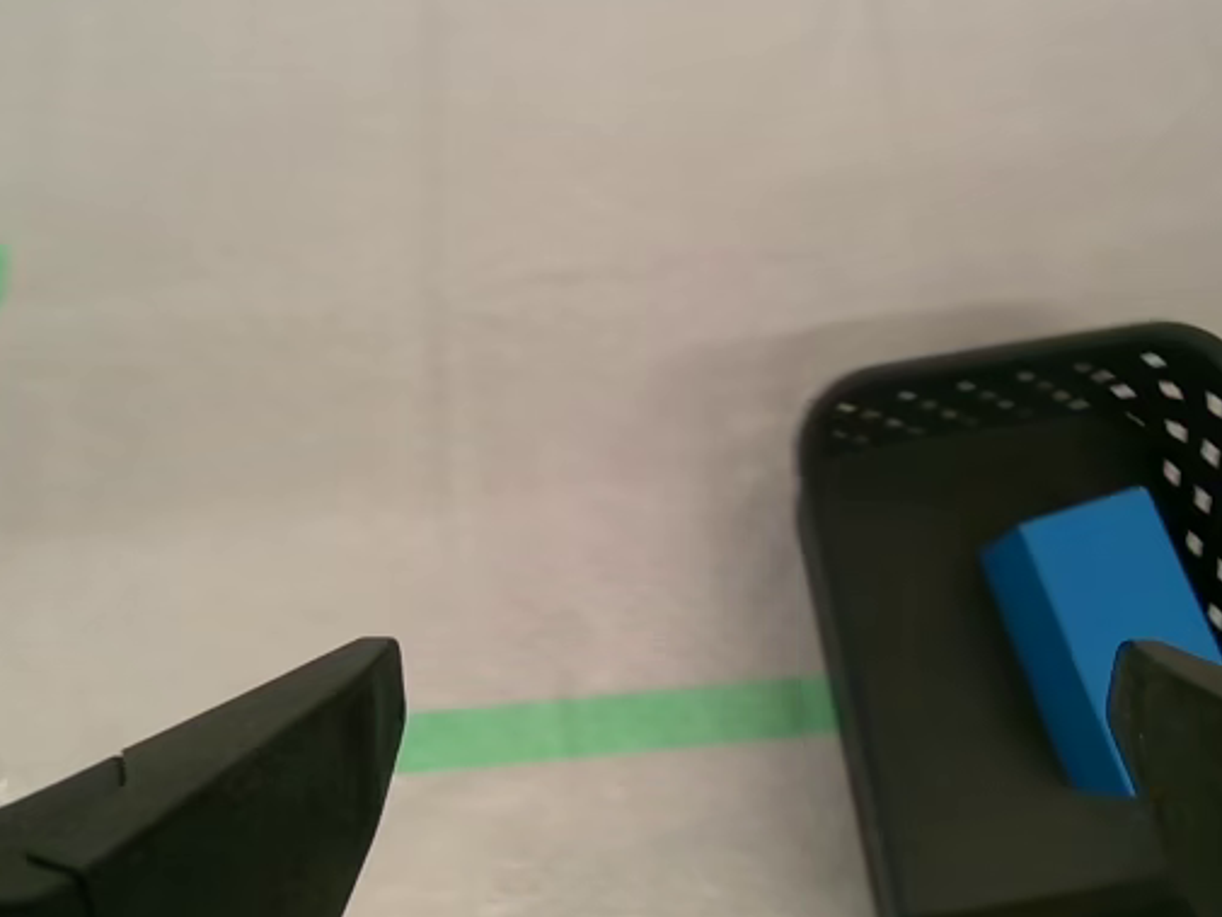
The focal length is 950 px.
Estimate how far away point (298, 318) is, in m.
0.341
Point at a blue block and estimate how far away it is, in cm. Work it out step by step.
Position in the image: (1090, 577)
Opposite edges: (1029, 680), (1198, 607)
Size in pixels = sqrt((1198 - 1029)^2 + (680 - 607)^2) = 184 px
True size ≈ 5.3 cm
Distance = focal length * true size / size in pixels = 950 * 5.3 / 184 = 27.4 cm
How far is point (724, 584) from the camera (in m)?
0.314
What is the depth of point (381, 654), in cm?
10.0
